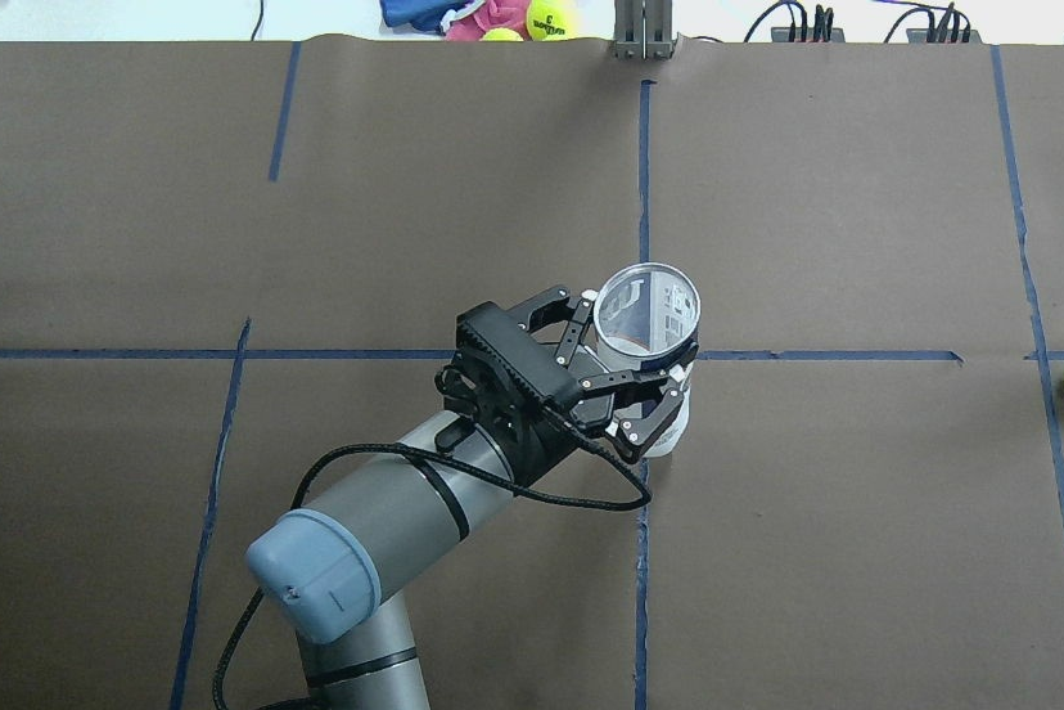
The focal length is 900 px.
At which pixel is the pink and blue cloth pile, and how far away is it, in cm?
(450, 19), 115.9 cm
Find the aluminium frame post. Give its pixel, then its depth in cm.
(643, 28), 99.1 cm
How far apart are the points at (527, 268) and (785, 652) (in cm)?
46.6
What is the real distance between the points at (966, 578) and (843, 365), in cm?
23.6
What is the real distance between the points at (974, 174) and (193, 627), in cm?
90.3
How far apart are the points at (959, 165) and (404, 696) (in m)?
0.788
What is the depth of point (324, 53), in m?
1.019
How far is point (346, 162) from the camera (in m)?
0.974
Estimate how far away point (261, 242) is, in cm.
93.8
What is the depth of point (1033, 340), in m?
0.902
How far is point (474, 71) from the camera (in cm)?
102.4
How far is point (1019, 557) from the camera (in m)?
0.826
